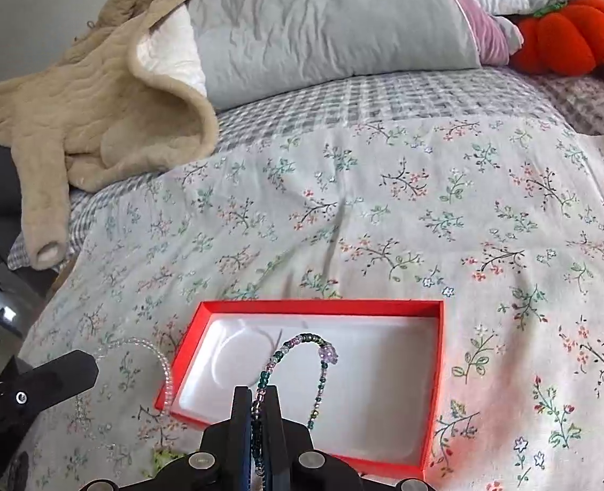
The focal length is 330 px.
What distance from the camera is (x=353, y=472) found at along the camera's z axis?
0.066 m

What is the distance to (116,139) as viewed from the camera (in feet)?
2.459

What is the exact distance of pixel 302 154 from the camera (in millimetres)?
416

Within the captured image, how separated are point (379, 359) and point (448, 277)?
106mm

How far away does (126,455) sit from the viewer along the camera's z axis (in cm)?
21.5

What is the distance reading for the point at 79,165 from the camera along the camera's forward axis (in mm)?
815

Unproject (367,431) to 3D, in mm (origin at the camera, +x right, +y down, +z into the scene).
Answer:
(38, 95, 151)

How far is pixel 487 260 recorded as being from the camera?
24.4 cm

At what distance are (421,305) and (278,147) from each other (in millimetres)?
322

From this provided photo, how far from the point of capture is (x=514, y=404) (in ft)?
0.519

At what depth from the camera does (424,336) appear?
0.173m

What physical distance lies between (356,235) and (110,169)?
2.167 ft

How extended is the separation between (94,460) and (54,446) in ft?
0.266

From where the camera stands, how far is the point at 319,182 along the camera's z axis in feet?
1.303

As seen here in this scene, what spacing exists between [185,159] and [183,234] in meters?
0.124

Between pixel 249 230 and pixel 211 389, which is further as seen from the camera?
pixel 249 230

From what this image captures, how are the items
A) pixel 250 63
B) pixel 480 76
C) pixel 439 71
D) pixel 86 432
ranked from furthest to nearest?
pixel 250 63
pixel 439 71
pixel 480 76
pixel 86 432

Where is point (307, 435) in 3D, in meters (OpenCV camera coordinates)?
(0.003, 0.055, 0.085)

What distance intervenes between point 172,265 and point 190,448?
0.807ft

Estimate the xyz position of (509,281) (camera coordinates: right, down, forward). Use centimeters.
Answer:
(16.5, 1.9, 22.3)

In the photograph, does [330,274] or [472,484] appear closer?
[472,484]

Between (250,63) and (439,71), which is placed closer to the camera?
(439,71)

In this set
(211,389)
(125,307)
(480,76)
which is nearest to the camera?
(211,389)
